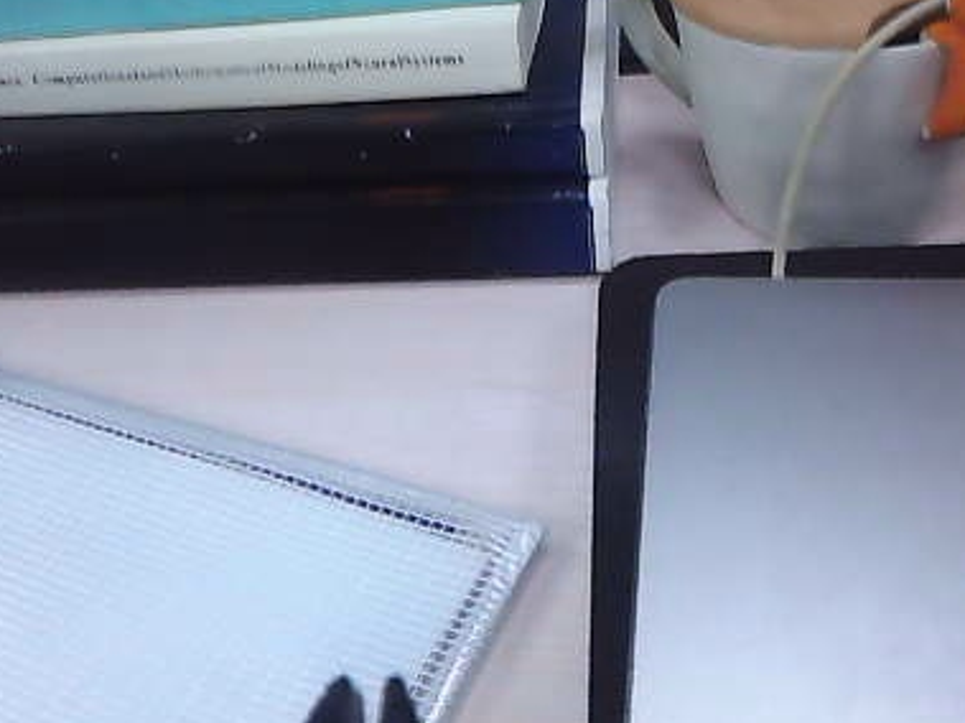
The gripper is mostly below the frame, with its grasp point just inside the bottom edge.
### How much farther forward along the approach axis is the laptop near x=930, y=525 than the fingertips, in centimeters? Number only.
10.8

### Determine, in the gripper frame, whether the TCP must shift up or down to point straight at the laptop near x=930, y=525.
down

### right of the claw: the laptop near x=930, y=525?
yes

